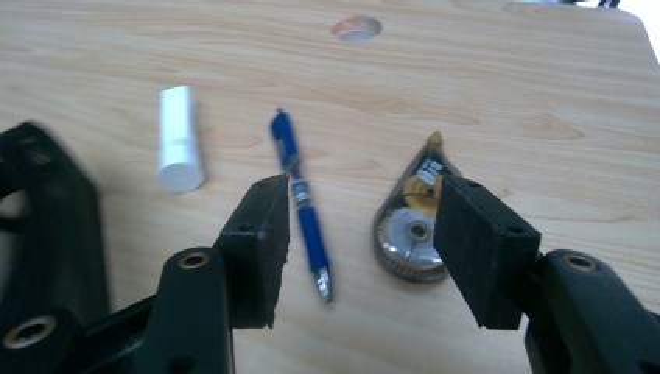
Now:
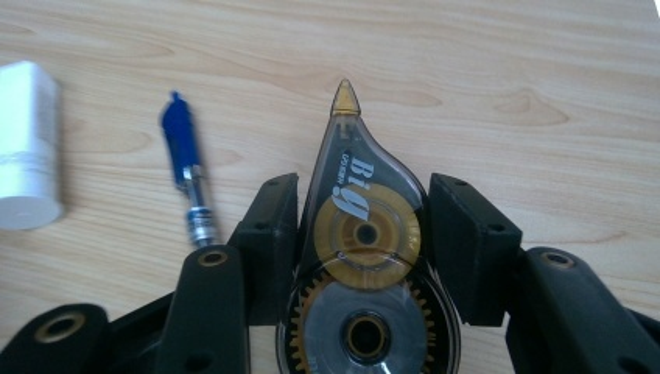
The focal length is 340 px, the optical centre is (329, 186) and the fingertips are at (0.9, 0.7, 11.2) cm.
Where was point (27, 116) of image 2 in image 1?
[184, 118]
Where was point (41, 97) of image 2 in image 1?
[191, 108]
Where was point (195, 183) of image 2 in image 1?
[297, 165]
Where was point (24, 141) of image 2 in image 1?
[184, 132]
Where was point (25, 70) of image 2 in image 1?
[181, 90]
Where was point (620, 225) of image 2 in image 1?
[628, 210]
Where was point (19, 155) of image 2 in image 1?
[182, 140]
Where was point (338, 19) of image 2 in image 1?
[397, 65]
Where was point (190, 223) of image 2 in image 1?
[294, 190]
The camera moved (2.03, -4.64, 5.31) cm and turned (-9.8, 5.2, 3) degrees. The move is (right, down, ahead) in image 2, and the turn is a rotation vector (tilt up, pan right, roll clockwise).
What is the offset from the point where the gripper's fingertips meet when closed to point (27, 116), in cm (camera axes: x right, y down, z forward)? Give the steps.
Match in image 1: (184, 118)
Lens distortion: small
With the camera's turn undone = (184, 118) rotated by (9.8, -5.2, -3) degrees = (132, 59)
Shift in x = 132 - 27 = 105 px
Pixels from centre = 132 - 329 = -197 px
Depth = (focal length * move right - pixels from centre * move ahead) / shift = (340 * 2.03 - (-197) * 5.31) / 105 = (690.2 - (-1046.07)) / 105 = 1736.27 / 105 = 16.5 cm
Right of the camera ≈ -14.8 cm
Down from the camera ≈ -3.5 cm
From the fingertips = (right, down, depth) - fingertips = (-14.8, -3.5, 16.5) - (0.9, 0.7, 11.2) = (-15.7, -4.2, 5.3) cm
If I closed now, would that point be between the fingertips? no
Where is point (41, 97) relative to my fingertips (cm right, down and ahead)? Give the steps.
Match in image 1: (191, 108)
Lens distortion: small
With the camera's turn undone = (191, 108) rotated by (9.8, -5.2, -3) degrees = (138, 48)
Shift in x = 138 - 41 = 97 px
Pixels from centre = 138 - 329 = -191 px
Depth = (focal length * move right - pixels from centre * move ahead) / shift = (340 * 2.03 - (-191) * 5.31) / 97 = (690.2 - (-1014.21)) / 97 = 1704.41 / 97 = 17.6 cm
Right of the camera ≈ -15.1 cm
Down from the camera ≈ -4.6 cm
From the fingertips = (right, down, depth) - fingertips = (-15.1, -4.6, 17.6) - (0.9, 0.7, 11.2) = (-16.0, -5.3, 6.4) cm
If I closed now, would that point be between the fingertips? no
